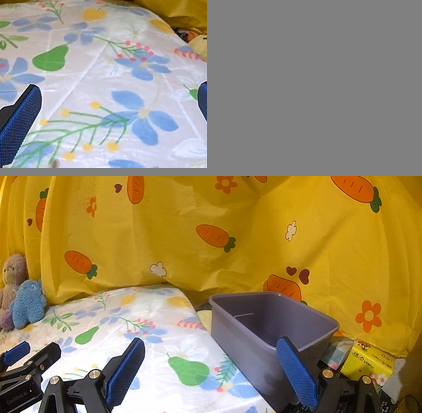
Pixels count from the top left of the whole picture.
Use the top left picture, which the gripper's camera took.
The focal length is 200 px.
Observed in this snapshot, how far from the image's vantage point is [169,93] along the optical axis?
0.304 metres

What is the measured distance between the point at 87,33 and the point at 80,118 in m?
0.237

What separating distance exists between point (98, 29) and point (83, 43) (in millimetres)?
71

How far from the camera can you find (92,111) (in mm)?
263

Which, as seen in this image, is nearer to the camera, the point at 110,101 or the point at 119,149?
the point at 119,149

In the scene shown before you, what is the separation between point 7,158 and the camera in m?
0.077

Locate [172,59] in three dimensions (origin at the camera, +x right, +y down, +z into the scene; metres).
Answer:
(0.141, -0.046, 0.377)

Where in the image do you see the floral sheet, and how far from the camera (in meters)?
(90,71), 0.326 meters

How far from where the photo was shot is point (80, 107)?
0.873 feet

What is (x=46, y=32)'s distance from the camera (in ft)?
1.336

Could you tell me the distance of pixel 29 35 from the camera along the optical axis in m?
0.391

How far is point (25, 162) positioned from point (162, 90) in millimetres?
229

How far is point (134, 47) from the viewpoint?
1.294ft

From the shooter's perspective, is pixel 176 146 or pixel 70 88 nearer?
pixel 176 146

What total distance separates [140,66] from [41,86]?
179mm

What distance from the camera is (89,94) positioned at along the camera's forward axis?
287 millimetres

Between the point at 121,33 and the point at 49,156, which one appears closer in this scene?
the point at 49,156

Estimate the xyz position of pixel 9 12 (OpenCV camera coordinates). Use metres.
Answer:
(-0.255, -0.173, 0.443)
